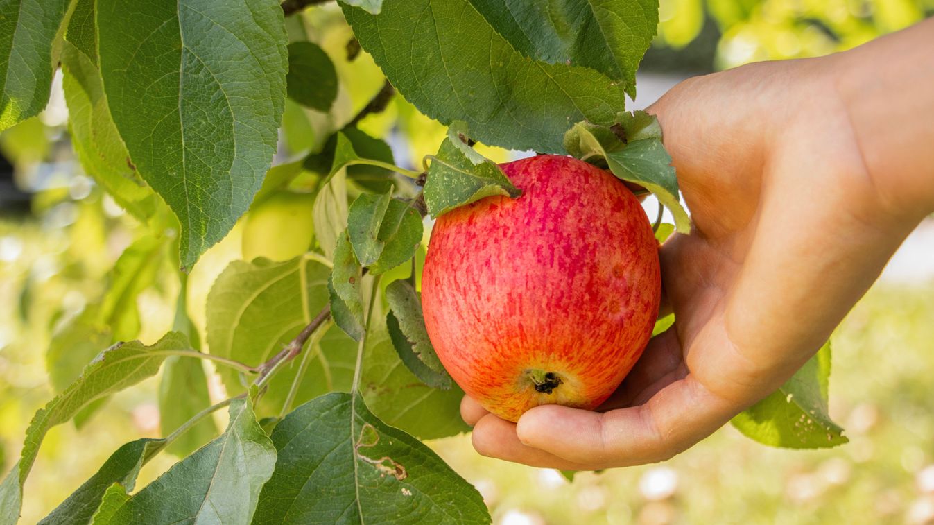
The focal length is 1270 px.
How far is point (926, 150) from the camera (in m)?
0.329
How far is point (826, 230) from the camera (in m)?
0.341
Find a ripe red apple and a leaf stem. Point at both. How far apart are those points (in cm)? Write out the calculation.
Ripe red apple: pixel (543, 288), depth ≈ 35.8 cm
Leaf stem: pixel (363, 338), depth ≈ 39.2 cm
Offset across the image ≈ 5.6 cm
Depth offset = 39.2 − 35.8 = 3.4 cm
Distance = √(offset across the image² + depth offset²) = √(5.6² + 3.4²) = 6.6 cm
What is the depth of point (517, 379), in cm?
38.0
